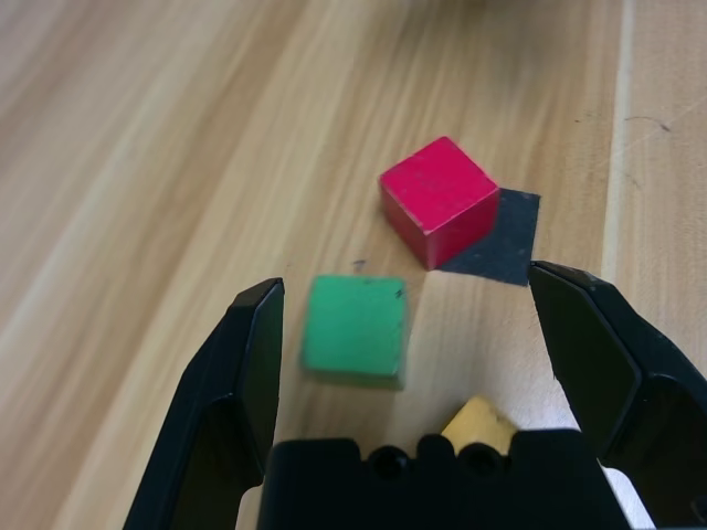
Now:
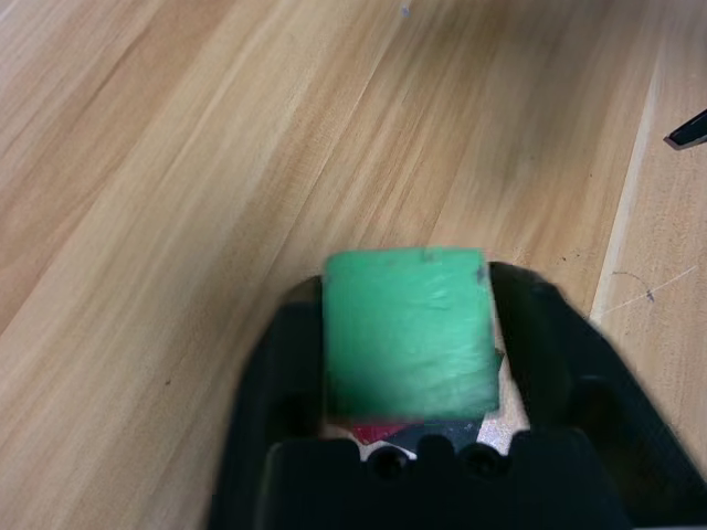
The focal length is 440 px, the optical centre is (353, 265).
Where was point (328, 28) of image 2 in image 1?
[357, 31]
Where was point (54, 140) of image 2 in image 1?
[198, 145]
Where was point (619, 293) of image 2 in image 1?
[634, 132]
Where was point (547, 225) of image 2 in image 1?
[556, 103]
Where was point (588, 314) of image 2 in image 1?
[609, 154]
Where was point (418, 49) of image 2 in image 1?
[424, 23]
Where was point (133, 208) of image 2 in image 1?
[251, 169]
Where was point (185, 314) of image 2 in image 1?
[295, 221]
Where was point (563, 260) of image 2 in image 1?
[577, 121]
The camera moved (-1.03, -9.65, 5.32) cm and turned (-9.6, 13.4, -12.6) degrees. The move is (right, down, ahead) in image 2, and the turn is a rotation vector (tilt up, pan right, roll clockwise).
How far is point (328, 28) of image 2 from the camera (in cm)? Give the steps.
Same point in image 1: (357, 31)
Lens distortion: small
Corrected for the turn = (357, 31) rotated by (9.6, -13.4, 12.6) degrees = (315, -82)
Shift in y = -82 - 28 = -110 px
Pixels from centre = -82 - 265 = -347 px
Depth = (focal length * move down - pixels from centre * move ahead) / shift = (440 * (-9.65) - (-347) * 5.32) / (-110) = (-4246 - (-1846.04)) / (-110) = -2399.96 / (-110) = 21.8 cm
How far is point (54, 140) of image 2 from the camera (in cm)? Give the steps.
Same point in image 1: (198, 145)
Lens distortion: small
Corrected for the turn = (198, 145) rotated by (9.6, -13.4, 12.6) degrees = (99, -10)
Shift in y = -10 - 140 = -150 px
Pixels from centre = -10 - 265 = -275 px
Depth = (focal length * move down - pixels from centre * move ahead) / shift = (440 * (-9.65) - (-275) * 5.32) / (-150) = (-4246 - (-1463)) / (-150) = -2783 / (-150) = 18.6 cm
